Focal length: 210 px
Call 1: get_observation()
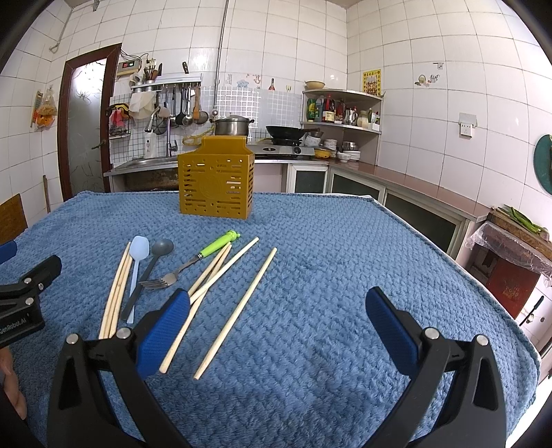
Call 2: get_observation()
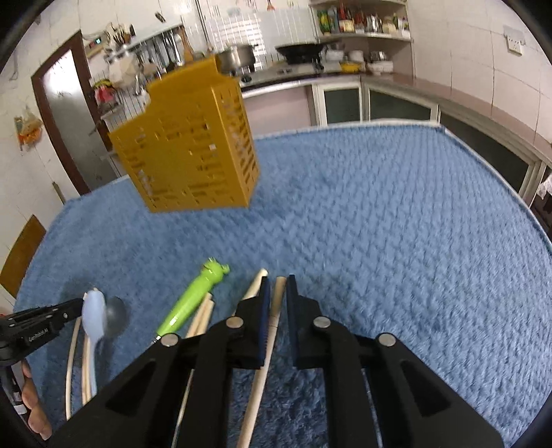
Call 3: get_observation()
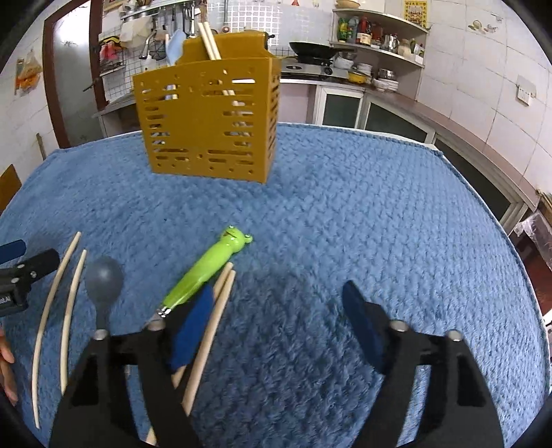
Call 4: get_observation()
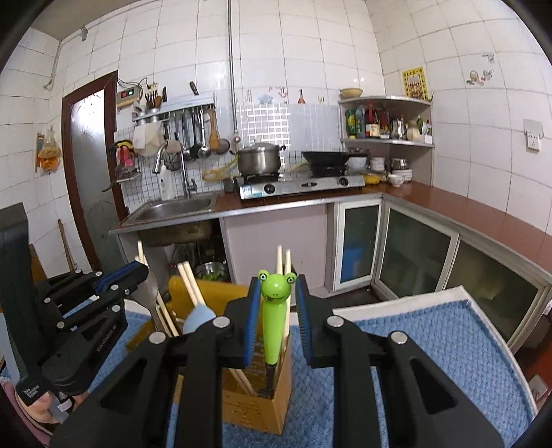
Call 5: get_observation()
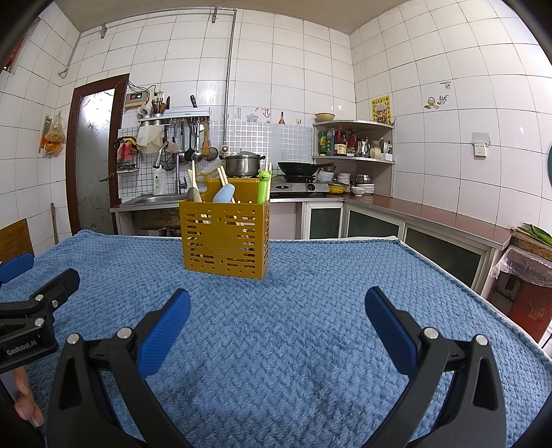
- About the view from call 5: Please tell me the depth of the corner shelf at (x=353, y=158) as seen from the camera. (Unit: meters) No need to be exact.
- I'd estimate 1.61 meters.
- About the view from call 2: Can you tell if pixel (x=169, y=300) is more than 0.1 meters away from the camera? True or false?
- True
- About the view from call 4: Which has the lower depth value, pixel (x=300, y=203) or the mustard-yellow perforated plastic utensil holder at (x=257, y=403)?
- It looks like the mustard-yellow perforated plastic utensil holder at (x=257, y=403) is nearer.
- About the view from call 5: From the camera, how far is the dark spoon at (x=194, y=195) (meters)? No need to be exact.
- Approximately 0.39 meters.
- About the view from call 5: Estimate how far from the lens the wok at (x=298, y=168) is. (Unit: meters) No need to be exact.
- The wok at (x=298, y=168) sits about 1.47 meters away.
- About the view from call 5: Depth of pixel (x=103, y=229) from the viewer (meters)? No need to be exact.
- The depth is 1.46 meters.
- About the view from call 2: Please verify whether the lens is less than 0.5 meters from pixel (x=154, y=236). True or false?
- True
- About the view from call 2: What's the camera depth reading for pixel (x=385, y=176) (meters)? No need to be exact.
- Estimated at 0.23 meters.
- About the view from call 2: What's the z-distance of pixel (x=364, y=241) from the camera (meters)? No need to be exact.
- Estimated at 0.17 meters.
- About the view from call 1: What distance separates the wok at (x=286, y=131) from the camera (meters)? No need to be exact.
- Somewhere near 1.46 meters.
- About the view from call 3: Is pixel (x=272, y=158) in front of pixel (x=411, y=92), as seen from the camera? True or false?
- True
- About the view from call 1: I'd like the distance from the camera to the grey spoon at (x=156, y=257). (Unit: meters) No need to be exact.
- 0.27 meters, roughly.
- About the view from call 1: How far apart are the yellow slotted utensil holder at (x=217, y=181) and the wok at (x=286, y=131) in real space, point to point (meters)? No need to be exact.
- Around 1.23 meters.
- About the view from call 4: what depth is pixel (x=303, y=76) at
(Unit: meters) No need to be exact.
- I'd say 1.32 meters.
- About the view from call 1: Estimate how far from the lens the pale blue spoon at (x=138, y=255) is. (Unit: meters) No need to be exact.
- The camera is 0.27 meters from the pale blue spoon at (x=138, y=255).
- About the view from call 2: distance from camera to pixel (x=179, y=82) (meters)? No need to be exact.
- About 0.20 meters from the camera.
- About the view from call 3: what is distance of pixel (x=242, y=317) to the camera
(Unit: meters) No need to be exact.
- I'd say 0.12 meters.
